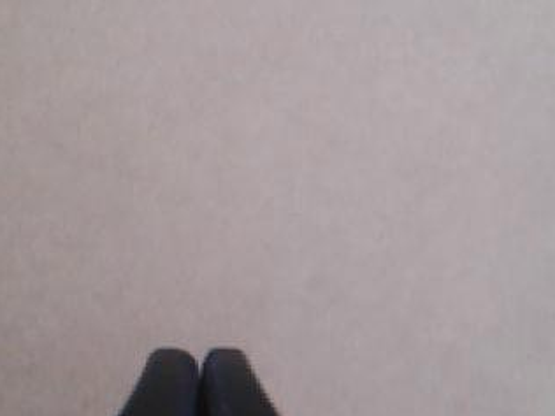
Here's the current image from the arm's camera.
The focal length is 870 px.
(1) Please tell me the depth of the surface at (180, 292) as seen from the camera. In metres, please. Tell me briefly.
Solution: Approximately 0.250 m.
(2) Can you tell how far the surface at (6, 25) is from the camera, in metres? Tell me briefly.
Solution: 0.249 m, roughly.
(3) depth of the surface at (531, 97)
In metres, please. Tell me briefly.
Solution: Looks like 0.280 m.
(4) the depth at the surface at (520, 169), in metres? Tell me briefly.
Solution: Roughly 0.276 m.
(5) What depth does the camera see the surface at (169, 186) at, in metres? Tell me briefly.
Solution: Somewhere near 0.253 m.
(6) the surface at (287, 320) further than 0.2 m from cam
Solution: yes
